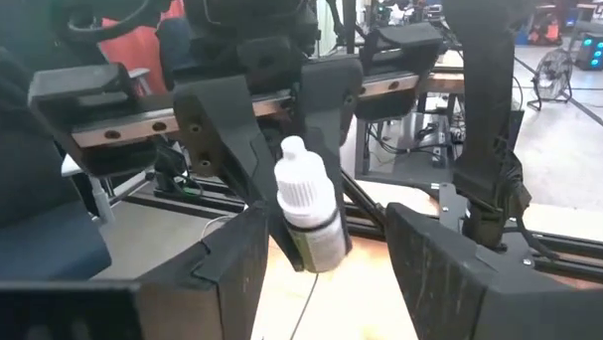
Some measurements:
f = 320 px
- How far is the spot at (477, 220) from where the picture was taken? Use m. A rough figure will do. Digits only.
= 0.48
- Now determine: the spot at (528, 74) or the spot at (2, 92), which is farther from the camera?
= spot at (528, 74)
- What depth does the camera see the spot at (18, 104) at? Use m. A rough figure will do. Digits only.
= 1.04
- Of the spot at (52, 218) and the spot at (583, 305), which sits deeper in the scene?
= spot at (52, 218)
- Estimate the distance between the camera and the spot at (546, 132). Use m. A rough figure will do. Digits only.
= 2.96
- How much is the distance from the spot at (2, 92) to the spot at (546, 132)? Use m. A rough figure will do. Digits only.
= 3.76
